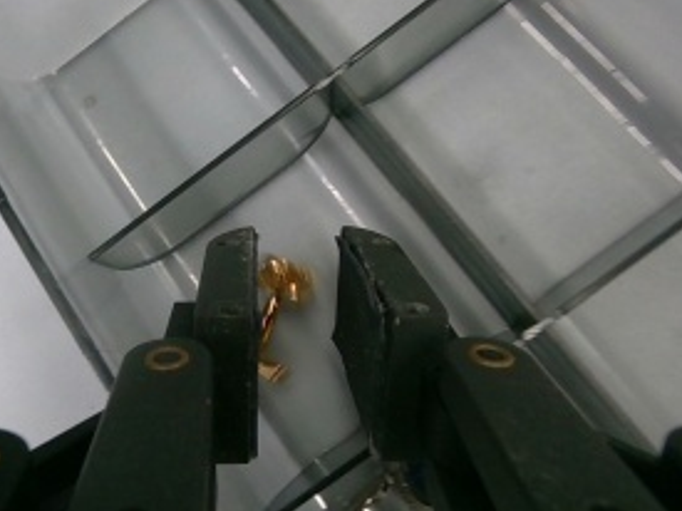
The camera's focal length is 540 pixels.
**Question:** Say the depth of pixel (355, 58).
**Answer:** 103 millimetres

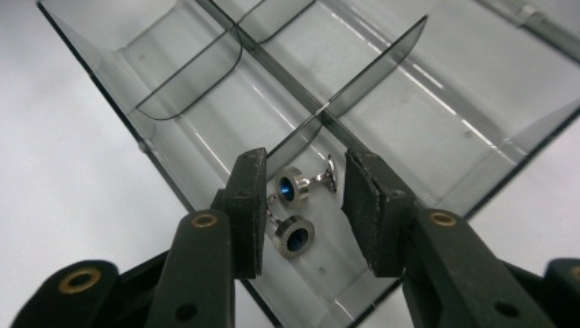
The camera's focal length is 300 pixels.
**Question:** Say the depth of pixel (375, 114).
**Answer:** 140 millimetres

